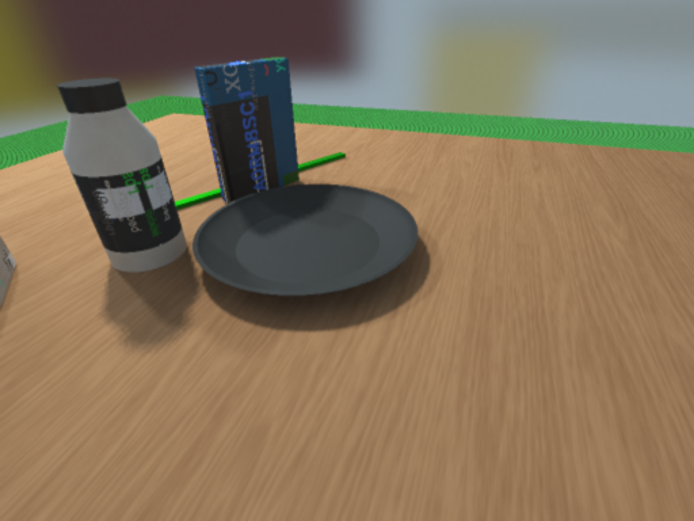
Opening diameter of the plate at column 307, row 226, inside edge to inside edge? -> About 15 cm.
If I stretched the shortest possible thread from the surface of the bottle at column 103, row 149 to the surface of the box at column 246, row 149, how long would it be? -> About 6 cm.
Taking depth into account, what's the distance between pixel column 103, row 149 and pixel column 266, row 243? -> About 11 cm.
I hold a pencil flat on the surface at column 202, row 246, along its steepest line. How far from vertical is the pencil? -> About 56 deg.
